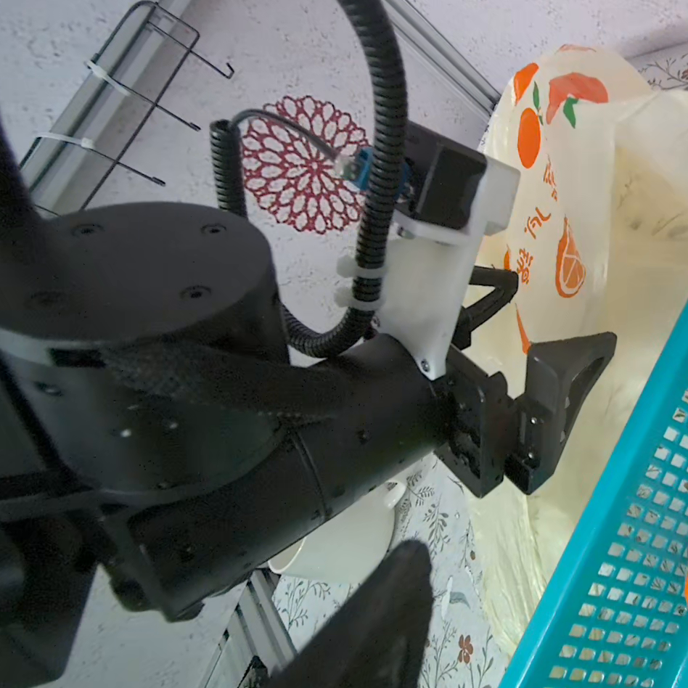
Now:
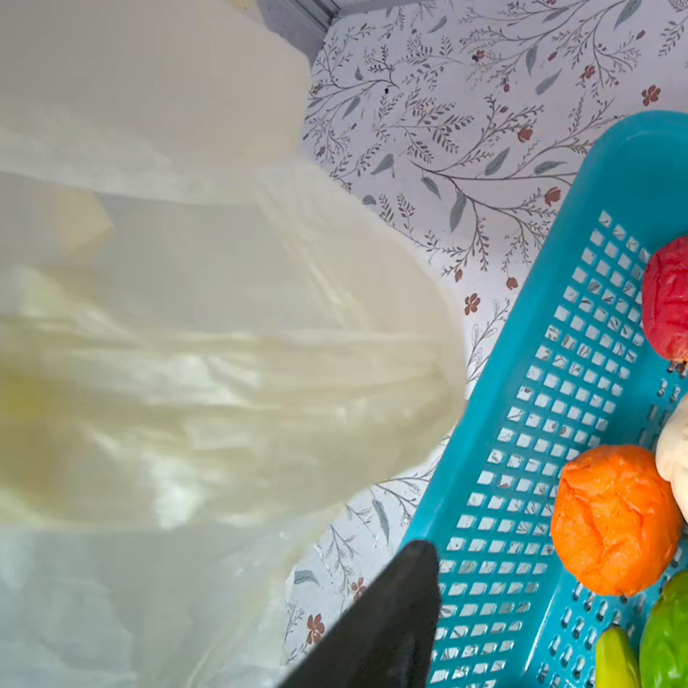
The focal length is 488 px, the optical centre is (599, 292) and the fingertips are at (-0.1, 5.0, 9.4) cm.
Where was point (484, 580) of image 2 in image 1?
[620, 629]
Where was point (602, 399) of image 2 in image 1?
out of view
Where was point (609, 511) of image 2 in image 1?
out of view
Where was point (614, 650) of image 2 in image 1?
out of view
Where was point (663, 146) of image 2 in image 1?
out of view
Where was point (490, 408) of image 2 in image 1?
[630, 466]
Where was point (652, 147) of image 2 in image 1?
out of view
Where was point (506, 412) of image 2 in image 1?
[644, 470]
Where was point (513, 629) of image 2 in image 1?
[645, 685]
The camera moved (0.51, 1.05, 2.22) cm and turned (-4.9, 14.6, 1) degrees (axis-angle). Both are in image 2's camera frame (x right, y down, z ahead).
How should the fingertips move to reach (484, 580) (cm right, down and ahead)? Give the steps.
Match in image 1: (620, 629)
Lens distortion: small
With the camera's turn undone = (620, 629) rotated by (4.9, -14.6, -1) degrees = (502, 577)
Parallax in x = 502 - 484 = 18 px
Pixels from centre = 502 - 599 = -97 px
Depth = (focal length × move right - pixels from centre × move ahead) / parallax = (488 × 0.51 - (-97) × 2.22) / 18 = (248.88 - (-215.34)) / 18 = 464.22 / 18 = 25.8 cm
Right of the camera ≈ -6.1 cm
Down from the camera ≈ 14.3 cm
From the fingertips = (right, down, depth) - fingertips = (-6.1, 14.3, 25.8) - (-0.1, 5.0, 9.4) = (-6.0, 9.3, 16.4) cm
Would the fingertips close on that exact spot? no
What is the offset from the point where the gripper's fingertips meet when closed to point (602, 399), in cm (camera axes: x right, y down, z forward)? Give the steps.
Match in image 1: out of view, so can't triangulate
Depth ≈ 29.3 cm
Right of the camera ≈ 0.2 cm
Down from the camera ≈ 6.0 cm
From the fingertips = (right, down, depth) - fingertips = (0.2, 6.0, 29.3) - (-0.1, 5.0, 9.4) = (0.3, 1.0, 19.9) cm
Would the fingertips close on that exact spot? no
